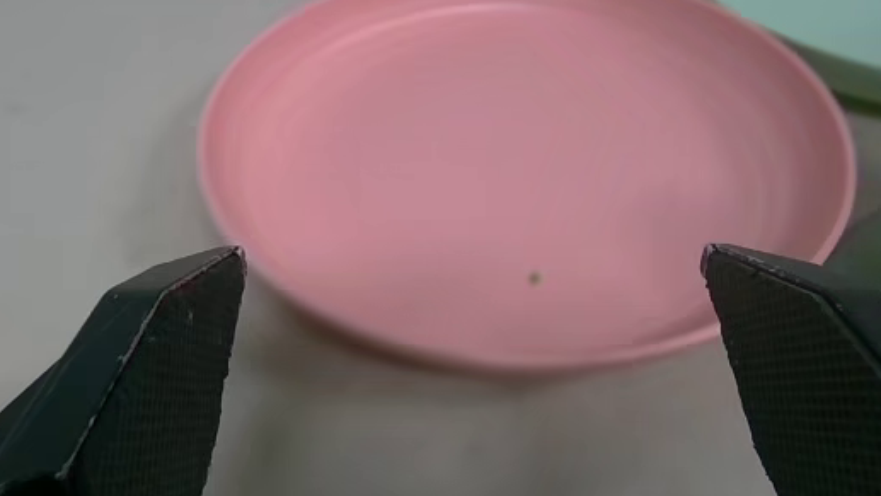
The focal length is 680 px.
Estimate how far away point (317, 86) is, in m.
0.246
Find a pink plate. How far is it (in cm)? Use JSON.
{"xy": [484, 164], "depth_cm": 21.7}
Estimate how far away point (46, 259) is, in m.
0.198
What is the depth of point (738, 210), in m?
0.194
